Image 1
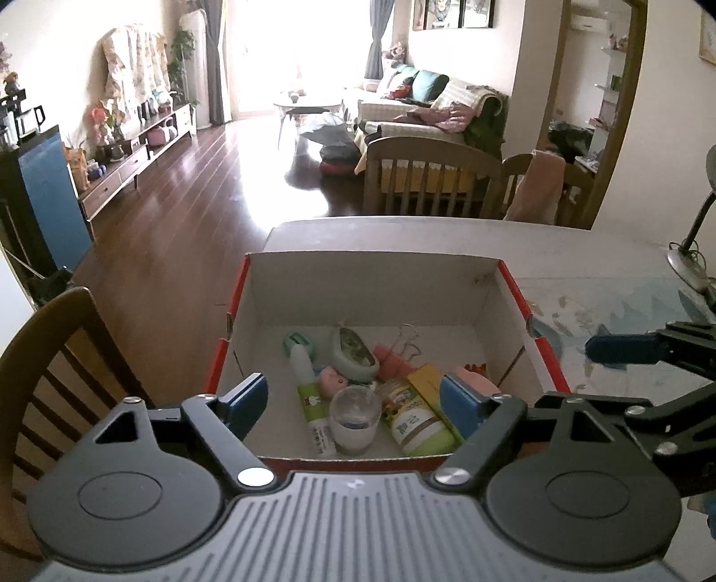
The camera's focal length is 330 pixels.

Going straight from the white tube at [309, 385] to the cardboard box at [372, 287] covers 5.1 inches.
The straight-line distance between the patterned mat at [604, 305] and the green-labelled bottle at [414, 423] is 17.4 inches.
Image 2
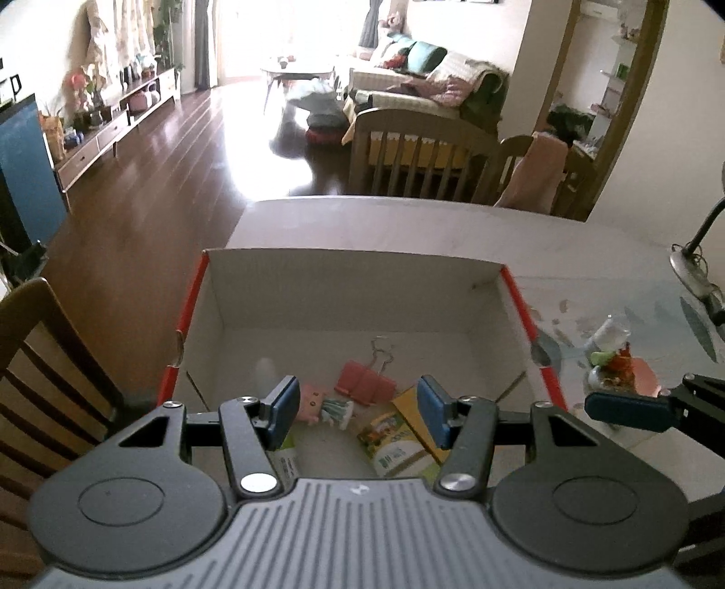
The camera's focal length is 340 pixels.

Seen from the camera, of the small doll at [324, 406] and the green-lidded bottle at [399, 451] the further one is the small doll.
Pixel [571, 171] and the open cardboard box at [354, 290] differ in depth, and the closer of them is the open cardboard box at [354, 290].
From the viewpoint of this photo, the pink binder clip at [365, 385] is 11.9 inches away.
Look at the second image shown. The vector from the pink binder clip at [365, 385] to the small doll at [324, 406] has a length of 1.7 inches.
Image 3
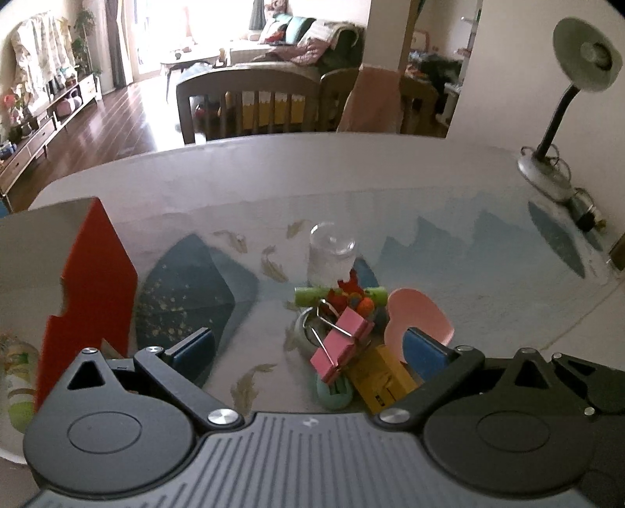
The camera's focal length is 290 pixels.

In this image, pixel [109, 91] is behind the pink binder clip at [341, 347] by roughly 113.4 inches.
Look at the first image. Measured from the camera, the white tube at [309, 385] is 11.7 inches away.
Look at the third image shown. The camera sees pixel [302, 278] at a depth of 11.4 inches.
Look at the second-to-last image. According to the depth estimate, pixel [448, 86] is 65.9 inches from the camera.
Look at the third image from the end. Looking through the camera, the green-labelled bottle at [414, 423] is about 10.6 inches away.
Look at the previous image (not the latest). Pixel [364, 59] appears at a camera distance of 136.0 inches.
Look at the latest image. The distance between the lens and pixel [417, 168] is 17.8 inches.
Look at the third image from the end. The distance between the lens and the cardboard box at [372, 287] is 14.5 inches.
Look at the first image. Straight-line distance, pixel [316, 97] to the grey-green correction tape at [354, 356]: 141.1 inches.
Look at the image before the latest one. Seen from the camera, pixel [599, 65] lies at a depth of 103.0 inches.
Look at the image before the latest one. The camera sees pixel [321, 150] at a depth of 92.8 inches.
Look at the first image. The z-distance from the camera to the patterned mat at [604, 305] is 18.3 inches.
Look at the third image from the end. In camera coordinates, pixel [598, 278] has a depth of 20.5 inches.
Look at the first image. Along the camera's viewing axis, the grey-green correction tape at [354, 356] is 13.0 inches out.
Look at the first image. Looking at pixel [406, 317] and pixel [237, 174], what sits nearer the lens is pixel [406, 317].
